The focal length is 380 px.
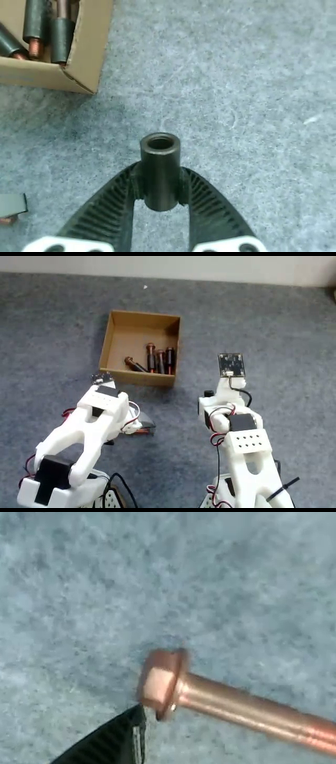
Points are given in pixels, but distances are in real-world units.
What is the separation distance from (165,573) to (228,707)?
0.043m

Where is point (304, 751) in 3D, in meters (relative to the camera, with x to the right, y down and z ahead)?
(0.043, 0.036, 0.119)

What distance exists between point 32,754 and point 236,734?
2.93 inches

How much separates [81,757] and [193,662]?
0.135 ft

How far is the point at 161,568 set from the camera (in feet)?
0.315

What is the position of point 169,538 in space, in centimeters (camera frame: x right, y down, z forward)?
(0.0, -2.4, 9.2)

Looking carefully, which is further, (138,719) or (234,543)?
(138,719)

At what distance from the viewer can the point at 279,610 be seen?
97 millimetres

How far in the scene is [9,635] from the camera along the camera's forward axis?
112 millimetres

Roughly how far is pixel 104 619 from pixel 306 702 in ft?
0.204

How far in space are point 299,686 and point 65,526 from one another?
7.5cm

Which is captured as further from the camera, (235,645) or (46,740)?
(46,740)

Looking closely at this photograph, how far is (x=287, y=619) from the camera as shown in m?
0.098

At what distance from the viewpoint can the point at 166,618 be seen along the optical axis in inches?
4.03

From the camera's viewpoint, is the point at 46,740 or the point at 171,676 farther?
the point at 46,740

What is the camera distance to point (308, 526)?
3.43 inches

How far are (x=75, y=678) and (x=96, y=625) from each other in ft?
0.068

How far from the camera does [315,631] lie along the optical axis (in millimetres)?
99

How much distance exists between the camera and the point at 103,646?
0.109 meters

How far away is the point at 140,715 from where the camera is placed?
11.8cm

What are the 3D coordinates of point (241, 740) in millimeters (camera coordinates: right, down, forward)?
(23, 32, 120)
